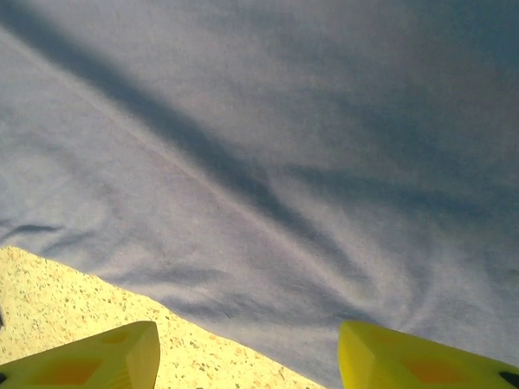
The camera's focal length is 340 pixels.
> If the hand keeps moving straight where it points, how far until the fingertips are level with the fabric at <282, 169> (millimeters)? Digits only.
66
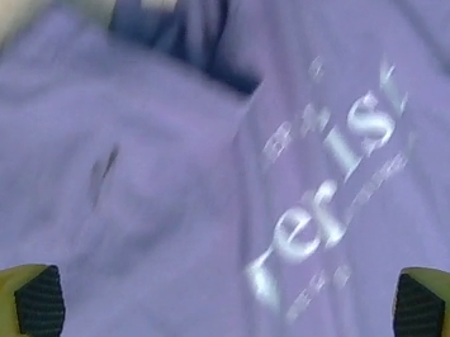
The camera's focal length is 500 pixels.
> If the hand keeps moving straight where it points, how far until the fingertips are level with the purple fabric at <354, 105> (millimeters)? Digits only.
199
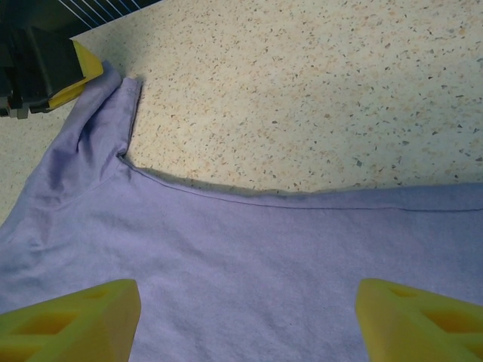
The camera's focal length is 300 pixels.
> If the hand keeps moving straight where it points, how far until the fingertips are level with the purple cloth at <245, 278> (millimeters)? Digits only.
80
